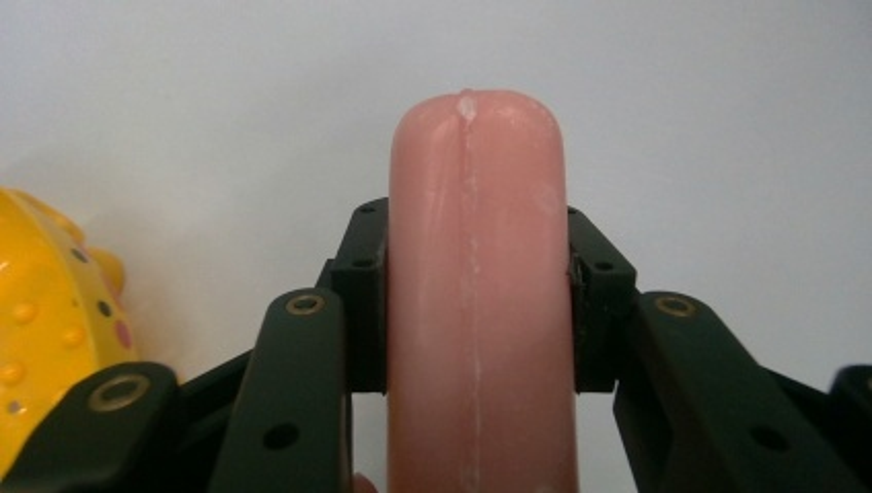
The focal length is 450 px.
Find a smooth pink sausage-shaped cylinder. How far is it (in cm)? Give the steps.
Position in the image: (480, 313)
Edges: (390, 292), (568, 291)
Size in pixels = sqrt((568 - 390)**2 + (292 - 291)**2) = 178 px
Physical size ~ 3.2 cm
Depth = focal length * physical size / size in pixels = 450 * 3.2 / 178 = 8.1 cm
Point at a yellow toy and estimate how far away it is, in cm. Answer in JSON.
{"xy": [64, 333], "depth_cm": 15.9}
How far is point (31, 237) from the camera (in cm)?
15.9
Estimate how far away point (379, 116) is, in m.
0.218
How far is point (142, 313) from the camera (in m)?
0.185
